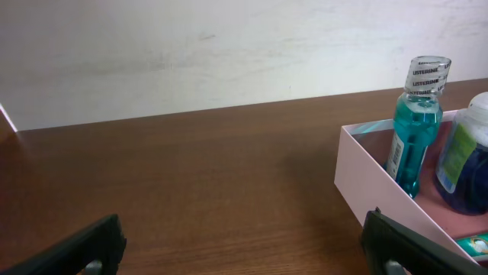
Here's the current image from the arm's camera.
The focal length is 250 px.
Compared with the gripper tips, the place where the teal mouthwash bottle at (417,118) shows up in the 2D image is higher.
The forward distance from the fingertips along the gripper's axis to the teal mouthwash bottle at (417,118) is 15.2 centimetres.
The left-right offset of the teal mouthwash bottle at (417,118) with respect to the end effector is 16.8 centimetres right.
